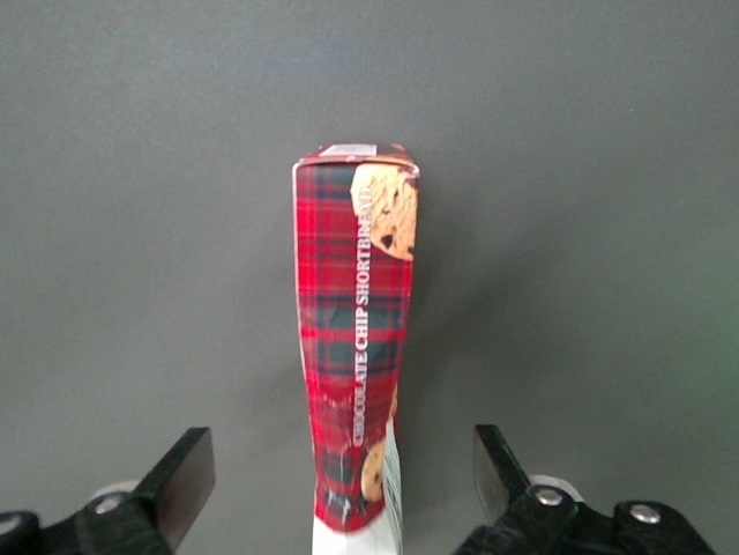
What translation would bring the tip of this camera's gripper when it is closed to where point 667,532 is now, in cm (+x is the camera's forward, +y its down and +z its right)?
(-7.5, -0.3, 7.1)

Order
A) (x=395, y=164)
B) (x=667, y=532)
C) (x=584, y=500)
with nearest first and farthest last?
1. (x=667, y=532)
2. (x=395, y=164)
3. (x=584, y=500)

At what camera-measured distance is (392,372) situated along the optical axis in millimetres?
141

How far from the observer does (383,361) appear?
0.451ft

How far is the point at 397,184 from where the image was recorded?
120mm

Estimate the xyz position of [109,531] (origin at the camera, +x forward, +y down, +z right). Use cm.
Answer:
(9.4, 5.2, -5.5)

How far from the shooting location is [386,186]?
0.120m

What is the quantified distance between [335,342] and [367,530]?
2.94 inches

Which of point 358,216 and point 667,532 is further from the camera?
point 358,216

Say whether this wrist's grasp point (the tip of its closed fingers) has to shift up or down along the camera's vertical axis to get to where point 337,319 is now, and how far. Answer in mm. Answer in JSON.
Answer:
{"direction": "up", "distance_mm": 42}

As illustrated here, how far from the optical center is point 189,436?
139 millimetres

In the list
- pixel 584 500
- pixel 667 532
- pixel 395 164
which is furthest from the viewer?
pixel 584 500

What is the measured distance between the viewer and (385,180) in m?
0.119

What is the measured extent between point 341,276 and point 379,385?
0.124ft

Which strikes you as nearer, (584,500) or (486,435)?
(486,435)

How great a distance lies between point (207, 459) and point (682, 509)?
236 millimetres

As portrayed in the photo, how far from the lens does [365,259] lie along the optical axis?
0.409 ft

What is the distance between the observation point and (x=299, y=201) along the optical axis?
127 millimetres

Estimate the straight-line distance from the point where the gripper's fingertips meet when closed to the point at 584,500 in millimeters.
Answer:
140

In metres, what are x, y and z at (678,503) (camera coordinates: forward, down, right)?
(0.228, 0.112, 0.156)

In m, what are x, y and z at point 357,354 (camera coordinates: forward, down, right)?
(0.134, 0.021, -0.005)

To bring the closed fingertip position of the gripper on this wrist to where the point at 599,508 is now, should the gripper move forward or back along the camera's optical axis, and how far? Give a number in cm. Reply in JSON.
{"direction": "forward", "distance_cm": 6.0}

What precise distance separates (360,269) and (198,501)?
0.285 feet

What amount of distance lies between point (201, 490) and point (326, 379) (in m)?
0.053

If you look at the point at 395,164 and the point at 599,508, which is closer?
the point at 395,164

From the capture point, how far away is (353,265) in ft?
0.411

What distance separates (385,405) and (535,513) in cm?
5.9
